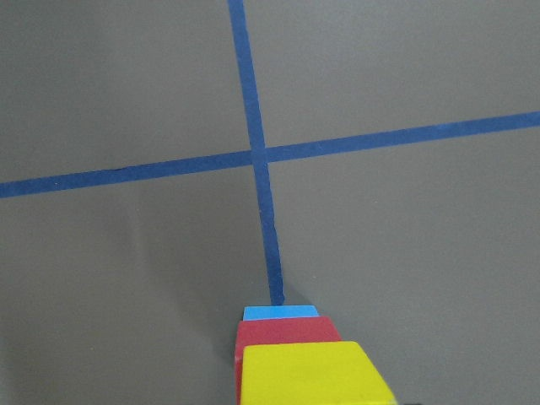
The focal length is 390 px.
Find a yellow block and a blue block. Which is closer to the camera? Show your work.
Yellow block: at (329, 373), depth ≈ 14.9 cm
Blue block: at (267, 311), depth ≈ 25.6 cm
Comparison: 14.9 < 25.6
Answer: yellow block
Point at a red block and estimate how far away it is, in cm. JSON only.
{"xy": [314, 328], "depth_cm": 20.6}
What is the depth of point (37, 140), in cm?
25.7
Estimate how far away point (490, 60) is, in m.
0.262
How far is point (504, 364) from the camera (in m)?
0.270
